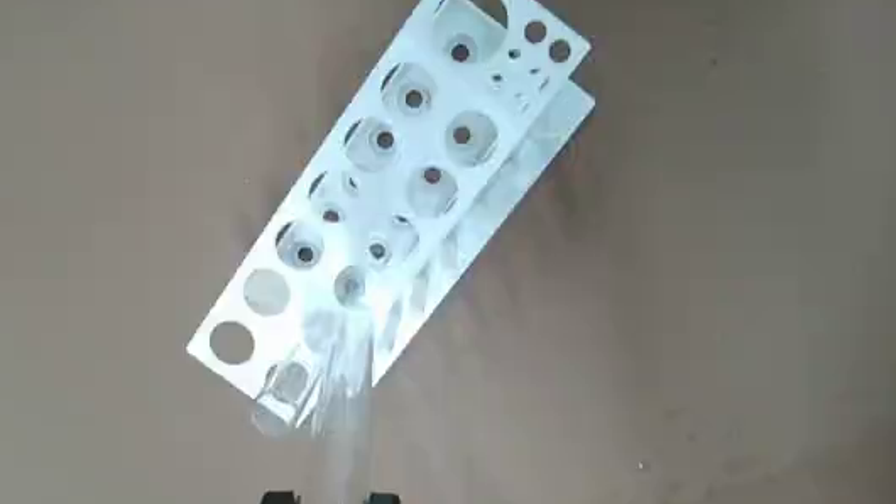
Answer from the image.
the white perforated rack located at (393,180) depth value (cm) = 29.2
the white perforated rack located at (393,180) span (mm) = 222
